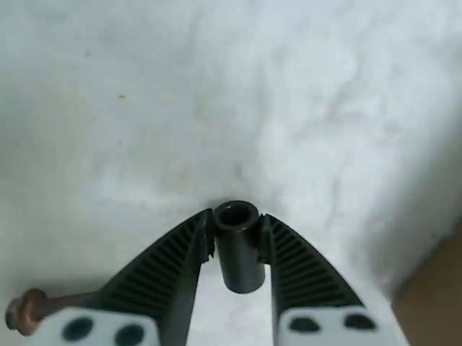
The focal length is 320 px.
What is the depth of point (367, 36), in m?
0.10
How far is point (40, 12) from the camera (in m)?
0.11
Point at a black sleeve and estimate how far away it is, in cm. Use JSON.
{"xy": [238, 249], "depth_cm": 11.8}
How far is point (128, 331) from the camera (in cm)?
7.2
